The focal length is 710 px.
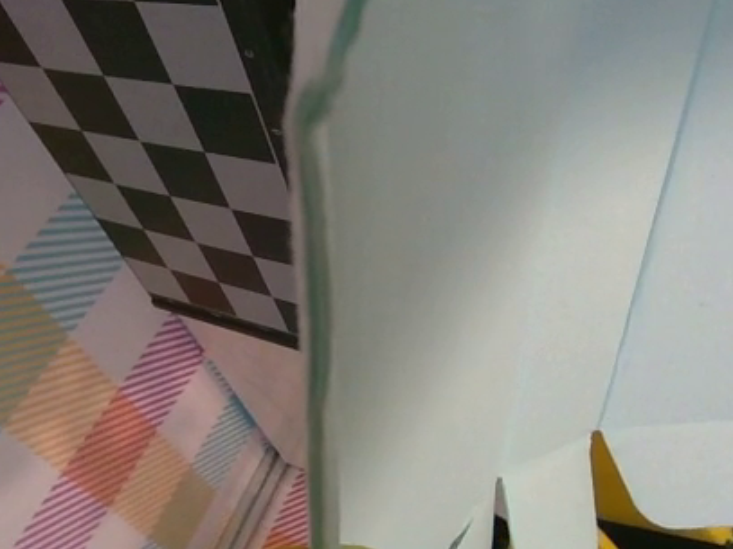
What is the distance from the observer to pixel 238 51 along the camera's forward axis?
27.2 centimetres

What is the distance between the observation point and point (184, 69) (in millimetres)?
293

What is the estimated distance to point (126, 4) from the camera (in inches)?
10.85

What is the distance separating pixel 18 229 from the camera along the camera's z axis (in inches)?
18.80

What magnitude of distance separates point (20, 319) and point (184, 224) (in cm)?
18.8

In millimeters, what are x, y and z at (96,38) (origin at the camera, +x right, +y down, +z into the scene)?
(-116, -101, 299)

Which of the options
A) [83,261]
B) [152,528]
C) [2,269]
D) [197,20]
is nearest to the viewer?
[197,20]

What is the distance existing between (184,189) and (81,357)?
0.862 ft

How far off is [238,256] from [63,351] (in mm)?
229

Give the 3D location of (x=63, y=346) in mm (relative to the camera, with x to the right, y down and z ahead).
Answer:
(-240, 57, 541)

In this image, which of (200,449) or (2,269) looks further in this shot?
(200,449)

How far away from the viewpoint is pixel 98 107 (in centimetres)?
33.9

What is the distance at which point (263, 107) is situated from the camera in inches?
11.45

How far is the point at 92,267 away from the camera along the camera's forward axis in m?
0.551

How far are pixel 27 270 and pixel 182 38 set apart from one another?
290 millimetres

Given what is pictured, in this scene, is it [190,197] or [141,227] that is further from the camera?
[141,227]

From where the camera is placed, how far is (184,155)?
0.343m

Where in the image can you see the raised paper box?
(514, 206)
